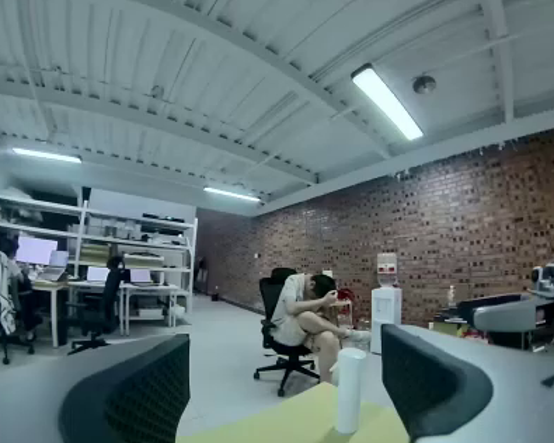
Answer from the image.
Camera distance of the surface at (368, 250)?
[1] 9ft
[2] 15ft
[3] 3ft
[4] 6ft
[1] 9ft
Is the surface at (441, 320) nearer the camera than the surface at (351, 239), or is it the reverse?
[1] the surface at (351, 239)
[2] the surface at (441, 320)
[2] the surface at (441, 320)
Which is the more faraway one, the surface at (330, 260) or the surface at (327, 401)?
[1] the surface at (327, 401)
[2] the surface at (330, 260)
[2] the surface at (330, 260)
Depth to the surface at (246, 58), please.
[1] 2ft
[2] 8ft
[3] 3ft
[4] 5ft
[4] 5ft
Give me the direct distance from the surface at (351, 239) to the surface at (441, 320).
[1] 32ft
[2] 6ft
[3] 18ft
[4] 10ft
[2] 6ft
